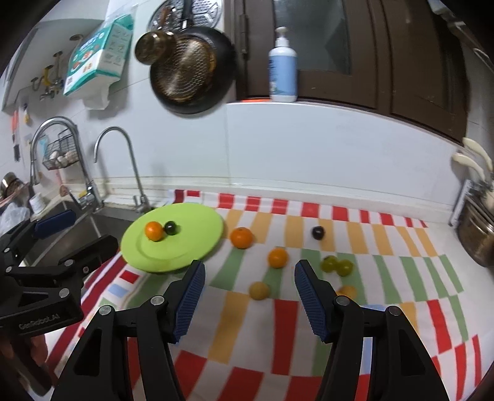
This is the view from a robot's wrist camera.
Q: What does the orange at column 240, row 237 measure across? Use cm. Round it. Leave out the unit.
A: 4
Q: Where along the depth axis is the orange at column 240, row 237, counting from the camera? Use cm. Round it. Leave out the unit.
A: 33
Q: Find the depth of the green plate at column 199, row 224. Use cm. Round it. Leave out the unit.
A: 40
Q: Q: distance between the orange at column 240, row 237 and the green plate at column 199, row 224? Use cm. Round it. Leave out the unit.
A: 11
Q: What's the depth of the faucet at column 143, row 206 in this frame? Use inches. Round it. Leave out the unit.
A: 18
